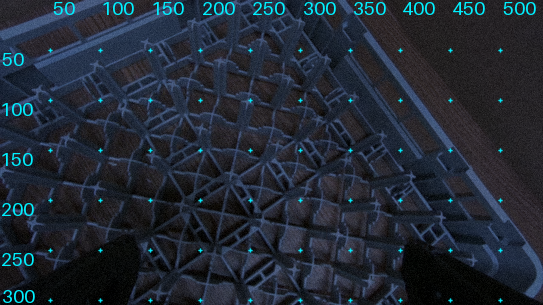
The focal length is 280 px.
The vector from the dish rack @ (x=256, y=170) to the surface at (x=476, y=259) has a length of 30.0 centimetres.
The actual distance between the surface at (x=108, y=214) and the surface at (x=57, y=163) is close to 8.6 centimetres.
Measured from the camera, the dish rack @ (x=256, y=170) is 35.0 centimetres away.
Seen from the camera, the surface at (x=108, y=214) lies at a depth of 31.5 centimetres.
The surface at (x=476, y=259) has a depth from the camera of 34.3 centimetres.
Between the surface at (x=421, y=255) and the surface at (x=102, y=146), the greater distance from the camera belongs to the surface at (x=102, y=146).
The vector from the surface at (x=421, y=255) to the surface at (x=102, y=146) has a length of 35.5 centimetres.
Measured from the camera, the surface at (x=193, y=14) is 36.4 centimetres away.
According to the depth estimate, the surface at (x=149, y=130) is 33.6 centimetres from the camera.
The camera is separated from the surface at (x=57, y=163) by 31.8 centimetres.
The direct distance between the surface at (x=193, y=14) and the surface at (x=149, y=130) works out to 16.6 centimetres.
